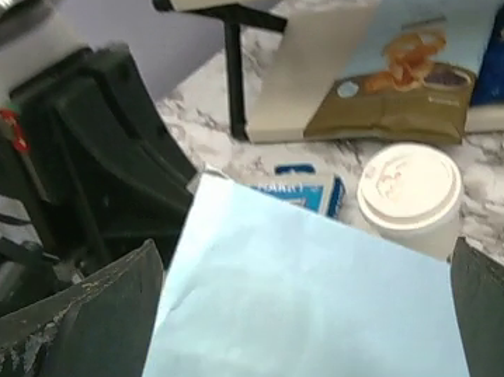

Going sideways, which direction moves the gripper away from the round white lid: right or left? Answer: Left.
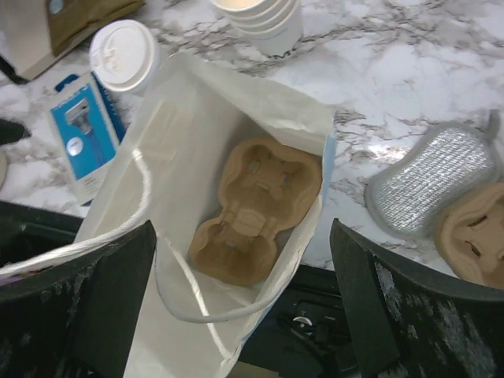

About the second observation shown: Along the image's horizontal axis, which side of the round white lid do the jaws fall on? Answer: Right.
